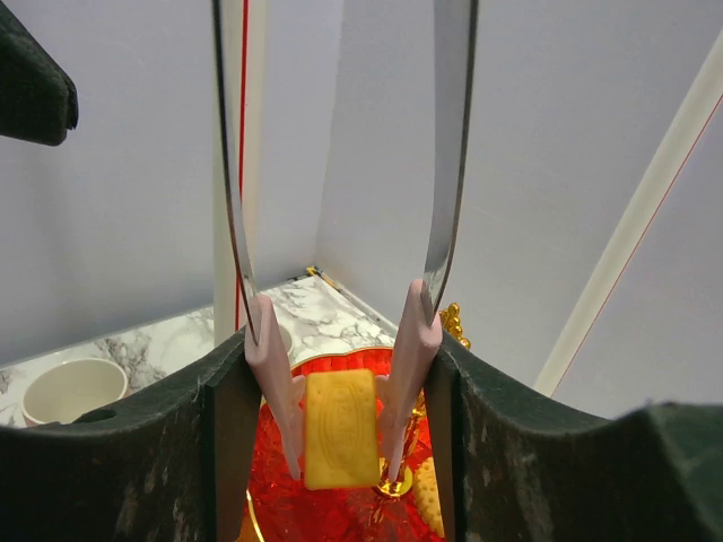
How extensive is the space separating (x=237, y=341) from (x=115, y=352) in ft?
1.776

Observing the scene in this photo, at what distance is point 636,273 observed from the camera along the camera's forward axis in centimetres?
45.3

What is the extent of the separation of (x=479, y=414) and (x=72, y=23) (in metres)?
0.566

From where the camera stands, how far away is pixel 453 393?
0.099 meters

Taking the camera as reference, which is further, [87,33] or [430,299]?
[87,33]

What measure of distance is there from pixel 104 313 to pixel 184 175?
0.229 m

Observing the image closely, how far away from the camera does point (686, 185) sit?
0.403 metres

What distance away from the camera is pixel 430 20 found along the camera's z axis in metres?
0.555

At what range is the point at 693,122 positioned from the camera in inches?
14.77

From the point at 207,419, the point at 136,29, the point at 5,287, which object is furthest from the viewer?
the point at 5,287

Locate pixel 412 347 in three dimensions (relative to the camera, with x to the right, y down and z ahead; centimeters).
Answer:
(1.3, 2.0, 11.9)

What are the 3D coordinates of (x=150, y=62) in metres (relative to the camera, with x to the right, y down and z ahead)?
(-0.251, -0.249, 0.514)

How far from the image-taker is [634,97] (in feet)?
1.374

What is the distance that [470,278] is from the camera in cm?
61.3

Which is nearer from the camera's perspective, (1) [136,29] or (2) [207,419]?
(2) [207,419]

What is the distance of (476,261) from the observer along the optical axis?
59.8cm

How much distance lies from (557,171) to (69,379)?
54.8cm

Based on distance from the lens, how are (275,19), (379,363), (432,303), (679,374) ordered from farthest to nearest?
(275,19), (679,374), (379,363), (432,303)

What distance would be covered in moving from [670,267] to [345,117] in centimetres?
49.9

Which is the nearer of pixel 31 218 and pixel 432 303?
pixel 432 303

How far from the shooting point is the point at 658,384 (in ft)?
1.521

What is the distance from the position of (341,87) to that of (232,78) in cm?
52.7

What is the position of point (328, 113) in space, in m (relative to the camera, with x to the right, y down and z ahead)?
(-0.060, -0.262, 0.720)
